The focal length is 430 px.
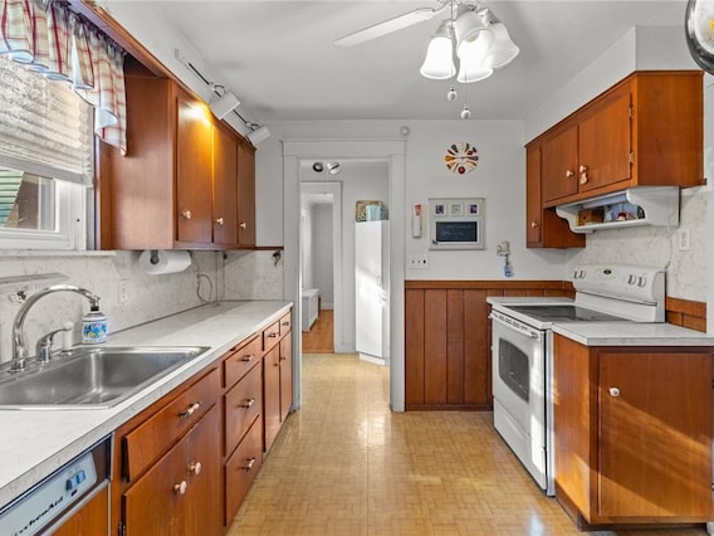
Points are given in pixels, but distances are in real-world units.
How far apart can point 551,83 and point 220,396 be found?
266cm

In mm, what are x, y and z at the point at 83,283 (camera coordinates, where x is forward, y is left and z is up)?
(1852, 1169, -67)

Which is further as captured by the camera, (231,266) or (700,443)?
(231,266)

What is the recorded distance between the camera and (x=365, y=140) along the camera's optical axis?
136 inches

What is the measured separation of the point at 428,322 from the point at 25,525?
2.94m

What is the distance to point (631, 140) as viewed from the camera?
2.02 metres

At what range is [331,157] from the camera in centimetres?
348

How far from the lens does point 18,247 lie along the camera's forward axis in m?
1.54

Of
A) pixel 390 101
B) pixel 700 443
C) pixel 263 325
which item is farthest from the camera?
pixel 390 101

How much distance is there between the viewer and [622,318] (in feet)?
7.67

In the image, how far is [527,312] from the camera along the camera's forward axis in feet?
8.41

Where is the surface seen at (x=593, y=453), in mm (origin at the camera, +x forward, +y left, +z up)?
(1847, -1037, -811)

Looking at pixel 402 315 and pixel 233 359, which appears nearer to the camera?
pixel 233 359

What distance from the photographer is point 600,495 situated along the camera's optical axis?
6.07 feet

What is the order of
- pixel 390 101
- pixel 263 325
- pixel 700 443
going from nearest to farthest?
pixel 700 443 → pixel 263 325 → pixel 390 101

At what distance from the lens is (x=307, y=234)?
28.2 feet

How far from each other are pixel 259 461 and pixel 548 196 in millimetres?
2547

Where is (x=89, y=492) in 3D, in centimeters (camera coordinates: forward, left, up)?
(97, 60, -50)

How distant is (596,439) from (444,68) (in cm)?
170

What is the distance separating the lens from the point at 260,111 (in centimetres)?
325

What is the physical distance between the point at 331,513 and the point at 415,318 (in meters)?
1.70

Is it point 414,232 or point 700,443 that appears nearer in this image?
point 700,443

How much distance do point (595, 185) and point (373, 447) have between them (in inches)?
82.2
